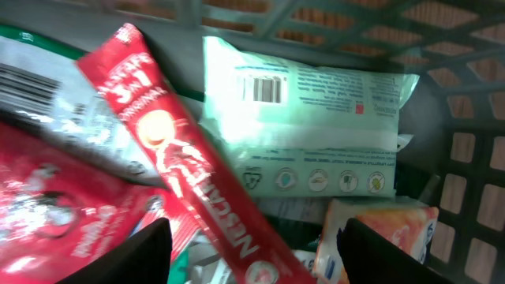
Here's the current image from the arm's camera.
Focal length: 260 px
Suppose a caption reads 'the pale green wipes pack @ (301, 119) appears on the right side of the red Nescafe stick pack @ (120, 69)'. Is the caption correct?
Yes.
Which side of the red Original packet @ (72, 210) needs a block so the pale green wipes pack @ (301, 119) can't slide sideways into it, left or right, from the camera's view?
Right.
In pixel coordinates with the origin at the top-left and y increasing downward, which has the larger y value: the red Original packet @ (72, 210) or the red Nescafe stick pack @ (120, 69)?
The red Original packet.
